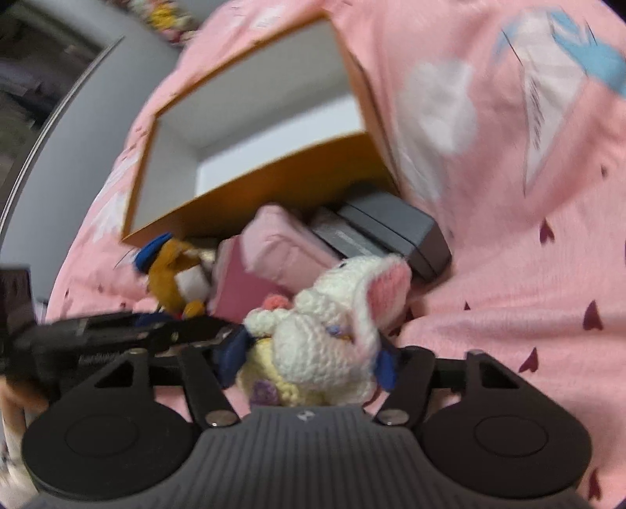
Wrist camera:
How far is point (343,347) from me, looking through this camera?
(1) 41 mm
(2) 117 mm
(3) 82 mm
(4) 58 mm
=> 2
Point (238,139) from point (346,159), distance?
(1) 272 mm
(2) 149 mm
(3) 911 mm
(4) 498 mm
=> 1
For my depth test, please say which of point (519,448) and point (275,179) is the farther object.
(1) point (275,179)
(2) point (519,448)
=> 1
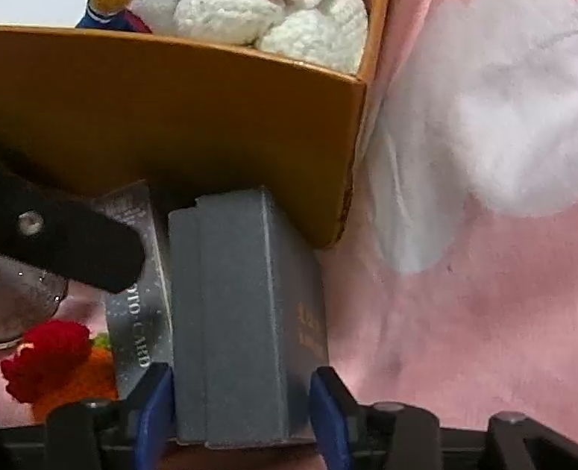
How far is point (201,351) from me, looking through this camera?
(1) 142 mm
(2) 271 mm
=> 1
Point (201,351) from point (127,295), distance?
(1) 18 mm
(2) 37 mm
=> 2
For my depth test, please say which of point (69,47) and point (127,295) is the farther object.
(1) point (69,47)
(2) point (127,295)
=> 2
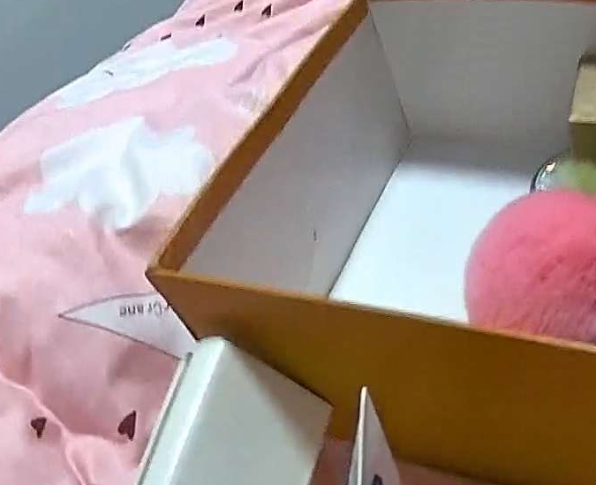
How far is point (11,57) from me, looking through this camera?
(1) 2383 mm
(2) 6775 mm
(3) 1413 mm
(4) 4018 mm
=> 3
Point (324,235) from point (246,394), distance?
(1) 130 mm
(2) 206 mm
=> 1
